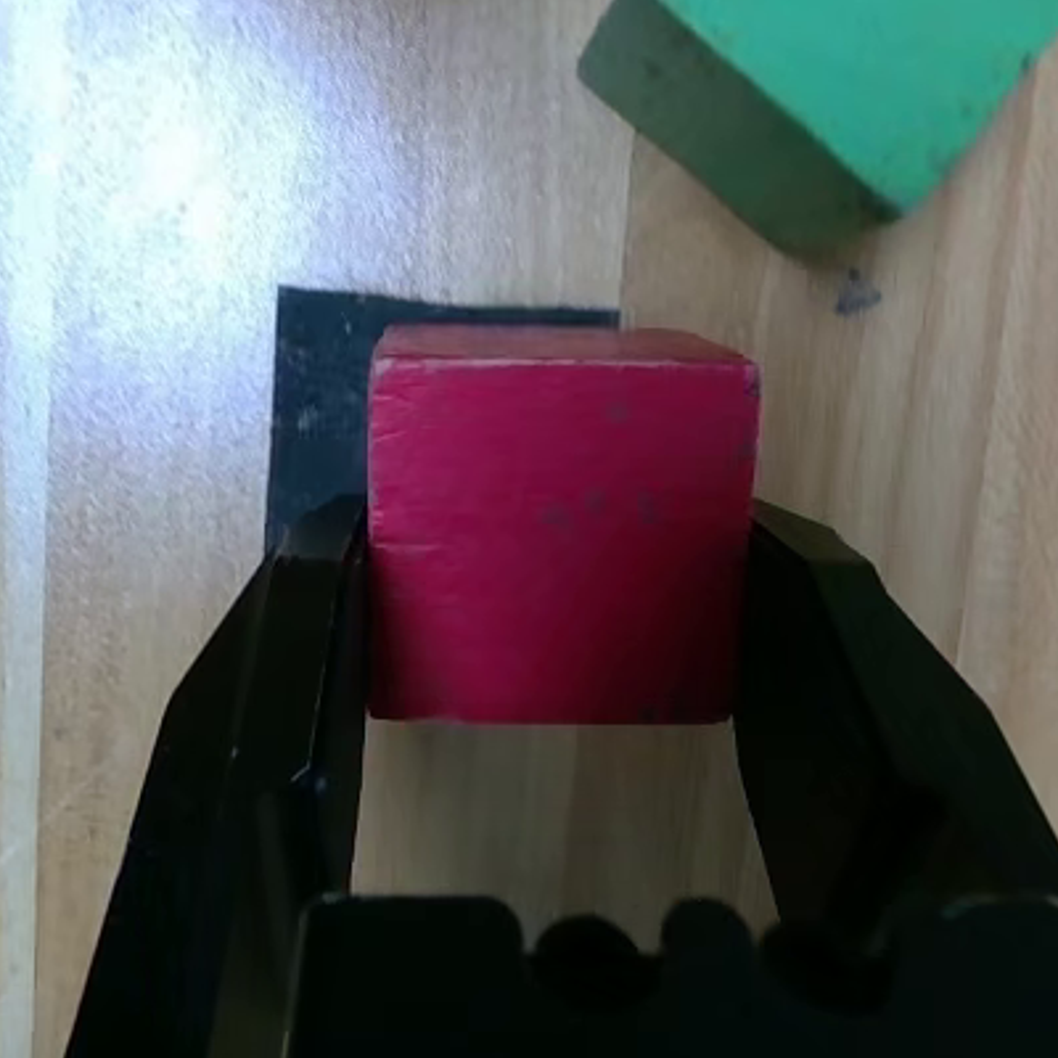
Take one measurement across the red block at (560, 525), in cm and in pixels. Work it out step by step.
Real size ≈ 4.0 cm
Edges: (368, 525), (749, 525)
Size in the image = 749 - 368 = 381 px
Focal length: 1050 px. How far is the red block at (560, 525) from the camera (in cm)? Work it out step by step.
Depth = focal length × real size / size in the image = 1050 × 4.0 / 381 = 11.0 cm
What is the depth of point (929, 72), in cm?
11.4
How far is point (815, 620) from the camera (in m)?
0.100
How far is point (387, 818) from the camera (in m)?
0.160
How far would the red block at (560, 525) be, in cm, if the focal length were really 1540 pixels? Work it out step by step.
Depth = focal length × real size / size in the image = 1540 × 4.0 / 381 = 16.2 cm
